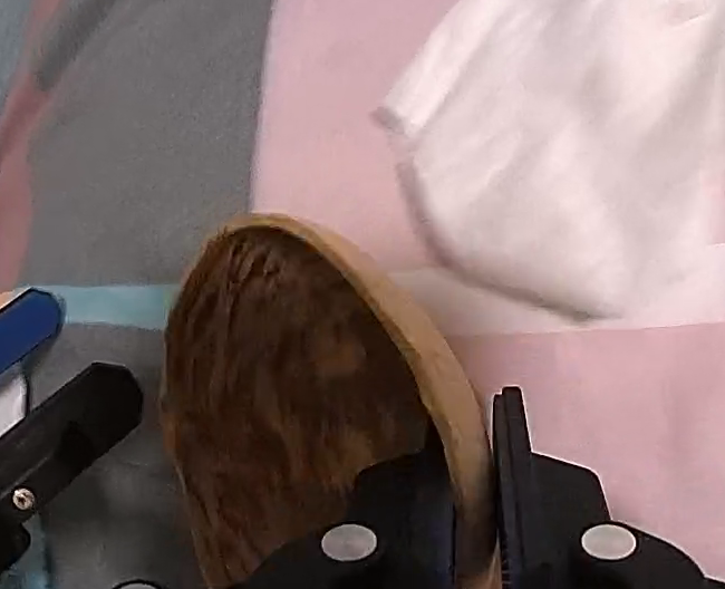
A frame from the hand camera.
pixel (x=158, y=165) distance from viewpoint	223 millimeters
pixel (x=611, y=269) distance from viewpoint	123 millimeters
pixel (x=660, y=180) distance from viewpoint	119 millimeters
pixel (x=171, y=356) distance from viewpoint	161 millimeters
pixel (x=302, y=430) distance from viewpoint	149 millimeters
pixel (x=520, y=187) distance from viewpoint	137 millimeters
